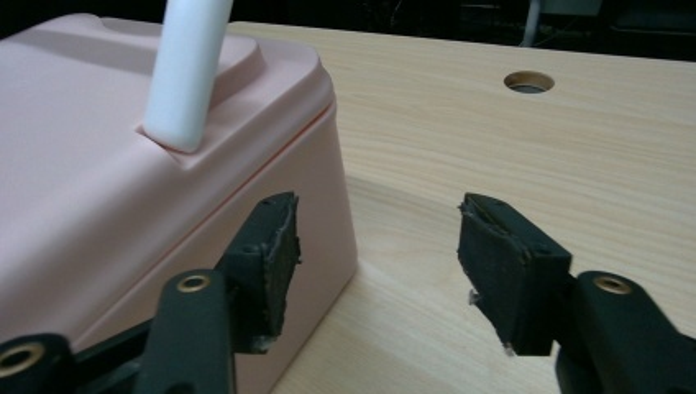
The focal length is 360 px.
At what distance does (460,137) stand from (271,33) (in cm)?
40.9

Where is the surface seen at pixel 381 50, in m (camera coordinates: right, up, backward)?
(0.047, 0.201, -0.489)

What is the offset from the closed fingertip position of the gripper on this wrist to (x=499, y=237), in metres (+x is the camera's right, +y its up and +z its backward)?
(0.024, -0.002, 0.035)

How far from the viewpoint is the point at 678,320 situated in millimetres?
192

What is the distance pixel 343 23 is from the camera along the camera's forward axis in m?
1.554

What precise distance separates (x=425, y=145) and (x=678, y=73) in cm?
27.3

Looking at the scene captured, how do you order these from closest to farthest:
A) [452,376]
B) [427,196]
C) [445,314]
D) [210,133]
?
1. [210,133]
2. [452,376]
3. [445,314]
4. [427,196]

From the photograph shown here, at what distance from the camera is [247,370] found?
17.3cm

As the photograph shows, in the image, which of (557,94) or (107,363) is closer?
(107,363)

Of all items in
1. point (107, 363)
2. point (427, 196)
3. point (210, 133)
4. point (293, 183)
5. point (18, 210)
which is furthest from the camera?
point (427, 196)

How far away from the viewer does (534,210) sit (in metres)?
0.259

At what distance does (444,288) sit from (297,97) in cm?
15.3

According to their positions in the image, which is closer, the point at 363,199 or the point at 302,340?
the point at 302,340

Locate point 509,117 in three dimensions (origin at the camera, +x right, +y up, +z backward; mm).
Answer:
(156, 76, -342)

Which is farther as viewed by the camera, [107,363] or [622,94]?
[622,94]

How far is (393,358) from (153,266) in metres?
0.144

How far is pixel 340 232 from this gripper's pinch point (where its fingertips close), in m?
0.094

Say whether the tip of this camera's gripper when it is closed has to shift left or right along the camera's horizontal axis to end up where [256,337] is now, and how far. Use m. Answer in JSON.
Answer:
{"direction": "left", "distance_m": 0.027}

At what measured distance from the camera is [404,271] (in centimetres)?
23.8

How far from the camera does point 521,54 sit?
1.408ft

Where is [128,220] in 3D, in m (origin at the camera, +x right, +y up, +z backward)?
(-0.061, -0.007, -0.099)

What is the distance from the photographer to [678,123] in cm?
30.3

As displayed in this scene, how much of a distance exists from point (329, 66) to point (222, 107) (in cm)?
37.6

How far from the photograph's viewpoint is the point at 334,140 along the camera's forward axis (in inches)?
6.62

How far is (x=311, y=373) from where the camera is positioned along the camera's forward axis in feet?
0.655

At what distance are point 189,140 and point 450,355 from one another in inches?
6.81

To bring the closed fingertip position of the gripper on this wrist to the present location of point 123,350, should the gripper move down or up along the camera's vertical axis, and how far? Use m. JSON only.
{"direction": "down", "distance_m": 0.021}
